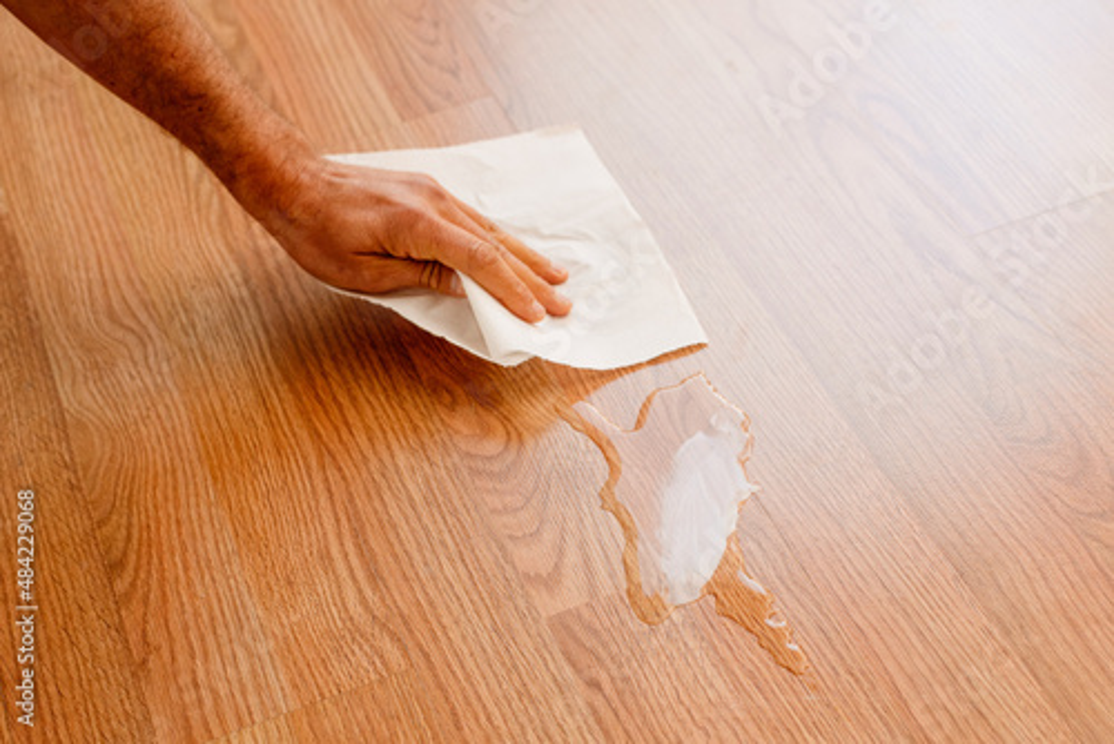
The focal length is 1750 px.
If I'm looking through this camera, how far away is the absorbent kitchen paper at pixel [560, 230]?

100.8 cm

